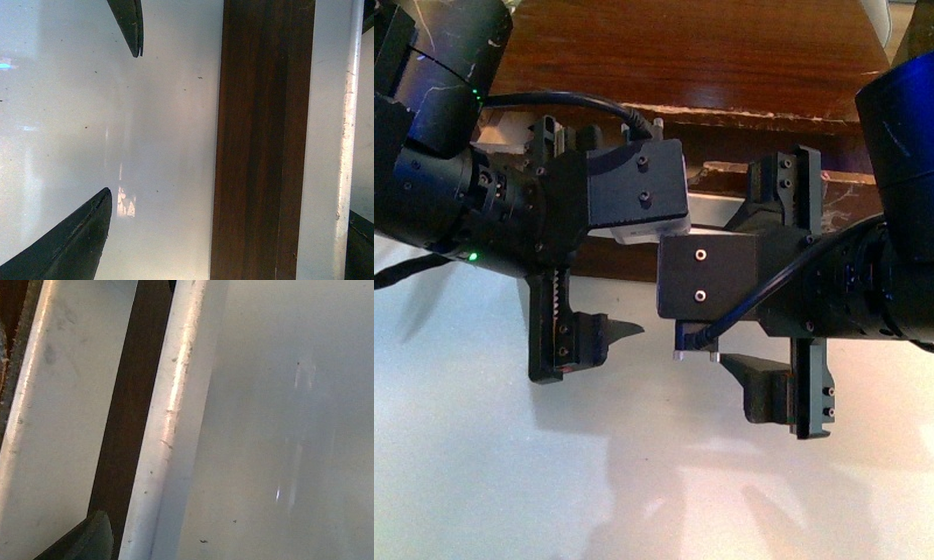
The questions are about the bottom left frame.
Q: What is the two-direction offset between the gripper axis and the drawer at (x=56, y=399) in cm? Return JSON. Count left and down as positive.
A: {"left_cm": 4.7, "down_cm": -3.4}
